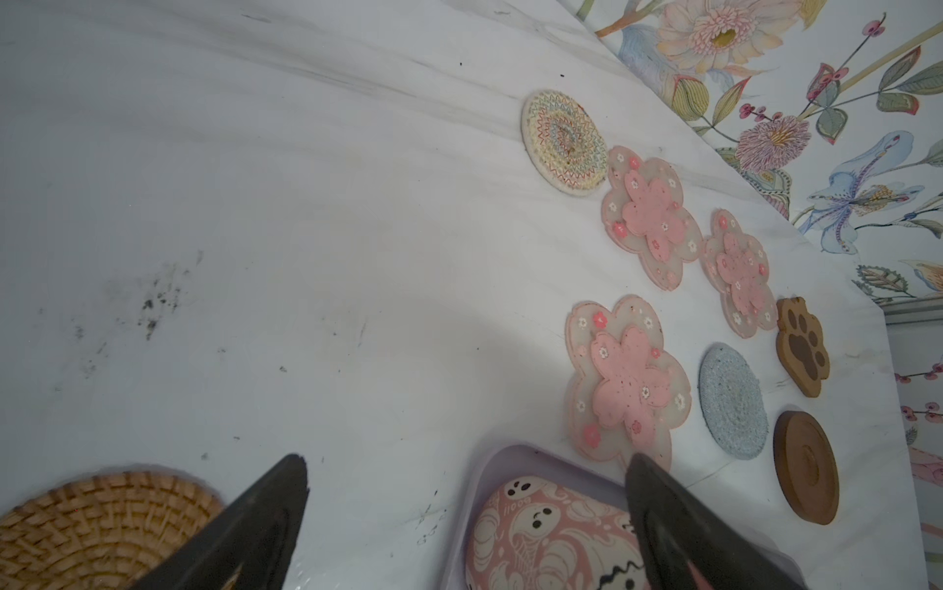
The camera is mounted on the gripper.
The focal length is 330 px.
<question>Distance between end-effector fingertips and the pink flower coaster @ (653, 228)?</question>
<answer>around 35.4 centimetres</answer>
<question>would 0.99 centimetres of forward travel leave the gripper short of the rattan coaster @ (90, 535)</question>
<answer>yep</answer>
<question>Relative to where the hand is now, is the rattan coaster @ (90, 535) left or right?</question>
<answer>left</answer>
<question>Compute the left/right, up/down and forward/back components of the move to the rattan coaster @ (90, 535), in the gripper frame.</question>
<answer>15.7 centimetres to the left, then 6.2 centimetres down, then 2.1 centimetres forward</answer>
